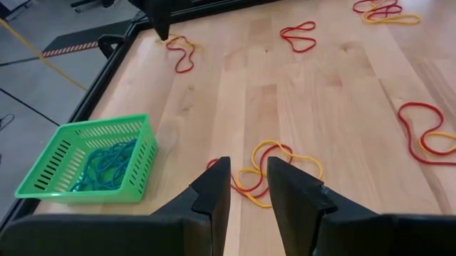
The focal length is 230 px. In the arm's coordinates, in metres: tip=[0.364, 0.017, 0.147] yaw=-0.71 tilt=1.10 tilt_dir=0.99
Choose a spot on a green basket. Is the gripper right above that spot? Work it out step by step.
Green basket: at (93, 165)
Spot straight below the gripper: (279, 254)
Offset right in the image ≈ -0.259 m
Offset up in the image ≈ 0.134 m
Image right, in the arm's axes = (cos(yaw), sin(yaw)) = (cos(-0.71), sin(-0.71)) = (0.758, -0.652)
Image up, in the arm's axes = (-sin(yaw), cos(yaw)) = (0.652, 0.758)
Move = offset right * image right + offset up * image up = -0.259 * (0.758, -0.652) + 0.134 * (0.652, 0.758) = (-0.109, 0.270) m
New position = tip + move = (0.364, 0.017) + (-0.109, 0.270) = (0.255, 0.287) m
Distance to move = sqrt((-0.109)^2 + 0.270^2) = 0.291 m
Lined up (within 0.02 m)? 0.291 >= 0.02, so no
